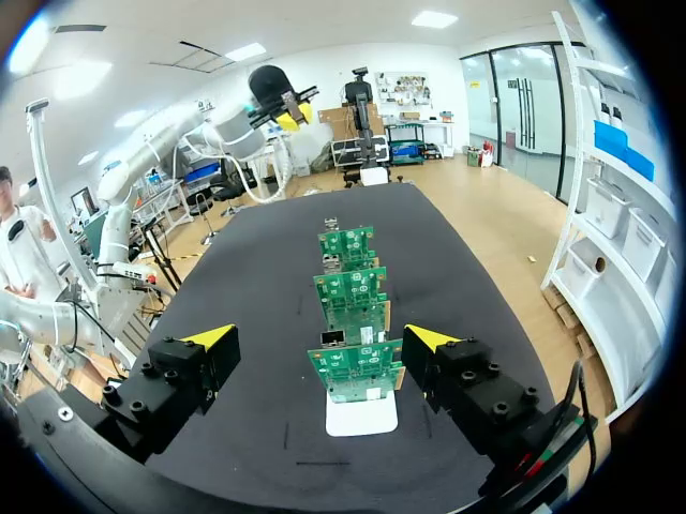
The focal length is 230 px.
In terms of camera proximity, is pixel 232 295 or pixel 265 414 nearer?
pixel 265 414

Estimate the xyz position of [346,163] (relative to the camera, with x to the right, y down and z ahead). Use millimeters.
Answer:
(246, -1222, 3027)

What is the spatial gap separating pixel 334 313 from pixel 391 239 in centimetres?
31.3

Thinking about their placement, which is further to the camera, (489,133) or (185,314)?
(489,133)

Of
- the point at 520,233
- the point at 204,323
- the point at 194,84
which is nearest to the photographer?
the point at 204,323

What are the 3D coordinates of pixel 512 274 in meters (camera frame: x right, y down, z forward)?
(1.247, 0.169, 1.159)

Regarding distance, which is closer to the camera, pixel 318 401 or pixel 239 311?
pixel 318 401

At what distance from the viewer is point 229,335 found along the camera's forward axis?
0.090m

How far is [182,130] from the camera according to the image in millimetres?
471

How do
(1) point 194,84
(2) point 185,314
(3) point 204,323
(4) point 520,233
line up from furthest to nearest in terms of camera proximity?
(1) point 194,84 > (4) point 520,233 > (2) point 185,314 > (3) point 204,323

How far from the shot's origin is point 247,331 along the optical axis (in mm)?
343

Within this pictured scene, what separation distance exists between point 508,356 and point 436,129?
4339 mm

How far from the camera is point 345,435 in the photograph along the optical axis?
184 millimetres

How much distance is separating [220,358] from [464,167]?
3.944 m

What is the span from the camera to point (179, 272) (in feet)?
6.743

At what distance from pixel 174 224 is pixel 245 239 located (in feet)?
11.929

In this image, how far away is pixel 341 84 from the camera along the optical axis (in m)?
3.011

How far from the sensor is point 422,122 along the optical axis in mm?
3284

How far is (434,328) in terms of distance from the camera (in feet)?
0.932

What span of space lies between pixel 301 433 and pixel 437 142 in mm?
4522

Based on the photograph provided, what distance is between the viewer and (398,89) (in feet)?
9.955

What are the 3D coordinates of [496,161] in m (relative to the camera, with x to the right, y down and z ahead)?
(3.031, -1.609, 3.036)

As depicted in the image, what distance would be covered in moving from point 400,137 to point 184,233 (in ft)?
12.831
